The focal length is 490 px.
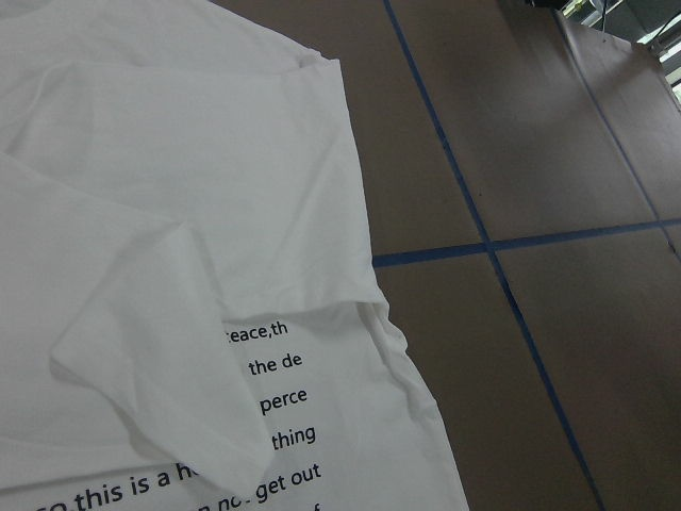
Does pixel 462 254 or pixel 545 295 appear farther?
pixel 545 295

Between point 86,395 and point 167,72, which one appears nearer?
point 86,395

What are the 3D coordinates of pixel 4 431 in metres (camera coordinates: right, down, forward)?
(-0.153, 0.079, 0.224)

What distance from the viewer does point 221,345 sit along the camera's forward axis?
0.964 ft

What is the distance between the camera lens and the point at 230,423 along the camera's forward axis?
27.8 cm

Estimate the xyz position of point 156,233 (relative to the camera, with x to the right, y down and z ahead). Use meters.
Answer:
(-0.113, -0.015, 0.304)

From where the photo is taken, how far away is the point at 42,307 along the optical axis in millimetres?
253

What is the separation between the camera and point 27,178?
10.88 inches

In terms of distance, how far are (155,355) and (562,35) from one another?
2.712ft

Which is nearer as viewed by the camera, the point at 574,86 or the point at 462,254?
the point at 462,254

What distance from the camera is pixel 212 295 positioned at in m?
0.304

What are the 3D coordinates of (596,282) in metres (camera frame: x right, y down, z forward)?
(0.287, 0.027, 0.556)

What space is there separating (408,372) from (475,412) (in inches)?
2.92

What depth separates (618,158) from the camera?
729mm

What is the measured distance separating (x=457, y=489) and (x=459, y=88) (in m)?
0.423

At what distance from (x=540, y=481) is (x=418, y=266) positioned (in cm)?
19.4

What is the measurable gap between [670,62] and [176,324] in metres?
1.239

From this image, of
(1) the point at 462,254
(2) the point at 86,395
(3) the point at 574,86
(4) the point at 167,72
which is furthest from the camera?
(3) the point at 574,86

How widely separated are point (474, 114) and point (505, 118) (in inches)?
2.35

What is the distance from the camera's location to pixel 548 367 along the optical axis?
45.1 centimetres

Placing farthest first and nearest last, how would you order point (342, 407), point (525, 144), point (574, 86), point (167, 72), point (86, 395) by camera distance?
point (574, 86) → point (525, 144) → point (167, 72) → point (342, 407) → point (86, 395)

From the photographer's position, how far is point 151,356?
270 mm

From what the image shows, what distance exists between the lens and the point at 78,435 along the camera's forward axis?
0.782 feet
